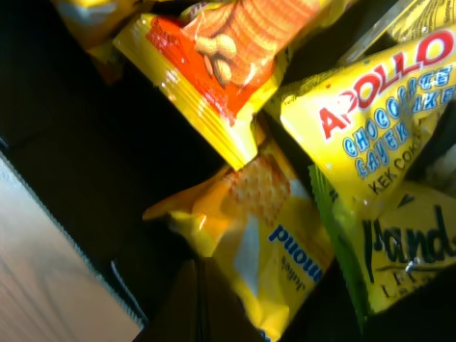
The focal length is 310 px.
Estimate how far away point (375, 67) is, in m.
0.085
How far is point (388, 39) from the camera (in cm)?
11.4
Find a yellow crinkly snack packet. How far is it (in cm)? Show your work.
Position in the image: (245, 217)
Edge pixels: (209, 180), (315, 284)
Span in the image = √((315 - 209)² + (284 - 180)²) = 148 px
Actual span ≈ 5.5 cm
Distance = focal length · actual span / span in the image = 310 · 5.5 / 148 = 11.5 cm
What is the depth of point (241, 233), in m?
0.105
